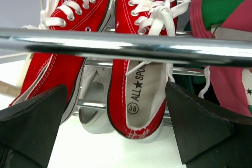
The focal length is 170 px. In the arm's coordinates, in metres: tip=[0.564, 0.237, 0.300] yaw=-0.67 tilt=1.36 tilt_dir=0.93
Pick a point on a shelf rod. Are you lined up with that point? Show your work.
Shelf rod: at (112, 45)
Going straight down, the gripper lands at: (118, 92)
Gap right in the image ≈ 0.013 m (measured parallel to the ground, though from here the point appears left of the landing spot)
Gap up in the image ≈ -0.014 m (measured parallel to the ground, though from here the point appears above the landing spot)
Image right, in the arm's axes = (cos(yaw), sin(yaw)) = (cos(-0.67), sin(-0.67)) = (0.784, -0.621)
Image up, in the arm's axes = (-sin(yaw), cos(yaw)) = (0.621, 0.784)
Move = gap right × image right + gap up × image up = 0.013 × (0.784, -0.621) + (-0.014) × (0.621, 0.784) = (0.001, -0.019) m
Goal = tip + move = (0.564, 0.237) + (0.001, -0.019) = (0.565, 0.218) m
Length of the move = √(0.001² + (-0.019)²) = 0.019 m
Lined up (within 0.02 m)? 0.019 < 0.02, so yes
